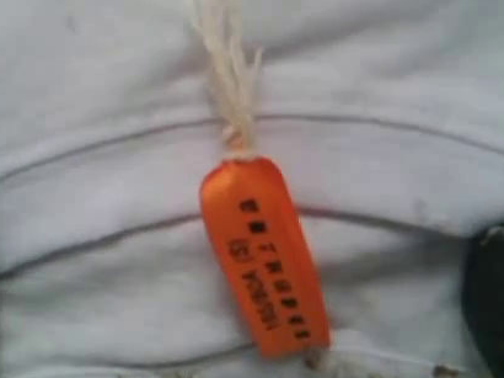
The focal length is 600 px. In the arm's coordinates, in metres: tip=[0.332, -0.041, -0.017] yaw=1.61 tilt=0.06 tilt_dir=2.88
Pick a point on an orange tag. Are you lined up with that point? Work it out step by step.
Orange tag: at (266, 259)
Spot straight below the gripper: (228, 268)
Error right in the picture ≈ 0.005 m
Error up in the picture ≈ 0.011 m
Picture right, in the arm's axes = (cos(yaw), sin(yaw)) = (cos(1.61), sin(1.61)) = (-0.039, 0.999)
Picture up, in the arm's axes = (-sin(yaw), cos(yaw)) = (-0.999, -0.039)
Move = error right × picture right + error up × picture up = 0.005 × (-0.039, 0.999) + 0.011 × (-0.999, -0.039) = (-0.011, 0.005) m
New position = tip + move = (0.332, -0.041) + (-0.011, 0.005) = (0.321, -0.036) m
Length of the move = √((-0.011)² + 0.005²) = 0.012 m
Lined up (within 0.02 m)? 0.012 < 0.02, so yes
